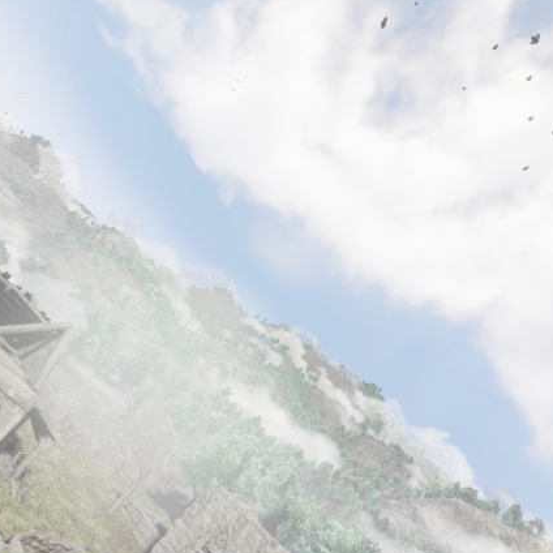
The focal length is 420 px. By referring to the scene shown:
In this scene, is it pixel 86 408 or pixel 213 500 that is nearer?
pixel 213 500

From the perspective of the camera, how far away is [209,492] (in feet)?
83.0

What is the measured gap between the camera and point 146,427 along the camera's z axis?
2234 inches

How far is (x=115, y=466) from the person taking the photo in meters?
42.8

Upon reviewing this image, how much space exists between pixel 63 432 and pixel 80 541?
59.1 ft

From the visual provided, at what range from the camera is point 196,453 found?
3872 cm

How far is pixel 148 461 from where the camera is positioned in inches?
2044

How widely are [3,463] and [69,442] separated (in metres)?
16.4

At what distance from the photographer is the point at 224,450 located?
39353 mm

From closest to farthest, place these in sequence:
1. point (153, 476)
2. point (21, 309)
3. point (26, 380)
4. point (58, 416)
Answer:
point (26, 380) < point (21, 309) < point (58, 416) < point (153, 476)

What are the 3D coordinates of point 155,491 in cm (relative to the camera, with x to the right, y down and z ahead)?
(-1393, 2449, 4665)

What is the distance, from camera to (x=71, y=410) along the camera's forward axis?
4802cm

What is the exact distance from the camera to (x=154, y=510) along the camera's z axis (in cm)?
3748

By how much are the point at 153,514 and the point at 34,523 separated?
1703cm

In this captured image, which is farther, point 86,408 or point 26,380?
point 86,408

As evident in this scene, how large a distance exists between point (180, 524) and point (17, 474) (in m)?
10.1

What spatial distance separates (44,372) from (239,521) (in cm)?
1349

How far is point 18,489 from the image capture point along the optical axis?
1817 cm

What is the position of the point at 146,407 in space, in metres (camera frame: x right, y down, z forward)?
(-19.18, 19.21, 59.80)

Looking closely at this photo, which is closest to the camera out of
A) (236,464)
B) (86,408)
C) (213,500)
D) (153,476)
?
(213,500)

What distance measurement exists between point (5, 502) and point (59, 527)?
367 cm

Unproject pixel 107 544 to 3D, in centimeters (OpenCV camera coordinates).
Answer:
(-897, 1413, 2141)

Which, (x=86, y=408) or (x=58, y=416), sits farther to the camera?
(x=86, y=408)
